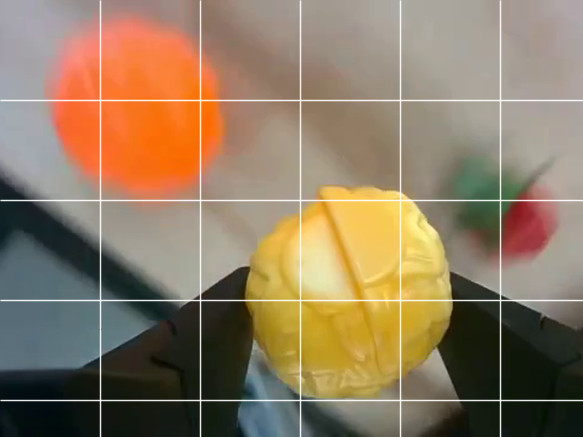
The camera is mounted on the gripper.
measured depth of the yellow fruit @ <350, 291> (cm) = 7.7
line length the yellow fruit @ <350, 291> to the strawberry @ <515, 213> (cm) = 9.1
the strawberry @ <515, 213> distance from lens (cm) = 13.6
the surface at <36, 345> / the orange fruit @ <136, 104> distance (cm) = 14.5
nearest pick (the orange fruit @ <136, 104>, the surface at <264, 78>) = orange fruit @ <136, 104>
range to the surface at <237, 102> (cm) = 15.1
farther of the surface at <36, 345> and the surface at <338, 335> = surface at <36, 345>
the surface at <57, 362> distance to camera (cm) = 20.1
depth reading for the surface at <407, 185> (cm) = 15.9
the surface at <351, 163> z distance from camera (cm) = 15.7
